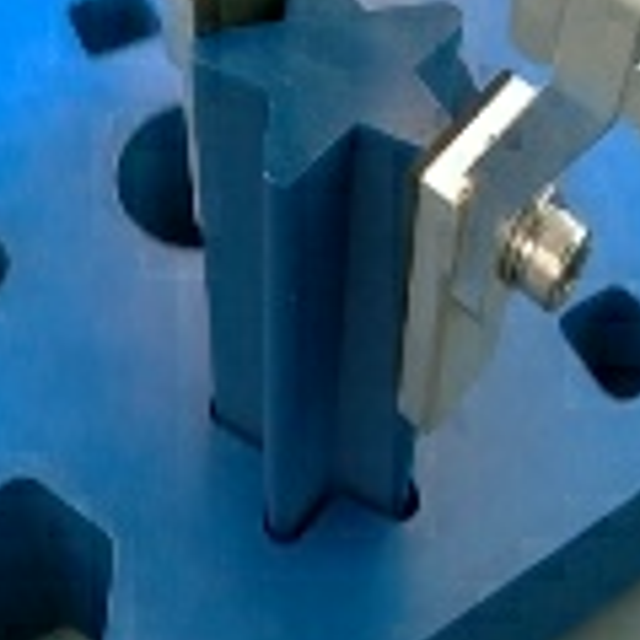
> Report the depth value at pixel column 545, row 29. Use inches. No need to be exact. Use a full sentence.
The range from the camera to pixel column 545, row 29 is 4 inches.
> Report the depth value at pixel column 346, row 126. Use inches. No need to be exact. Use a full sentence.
The range from the camera to pixel column 346, row 126 is 5 inches.
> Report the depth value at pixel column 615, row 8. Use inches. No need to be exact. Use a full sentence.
The range from the camera to pixel column 615, row 8 is 4 inches.
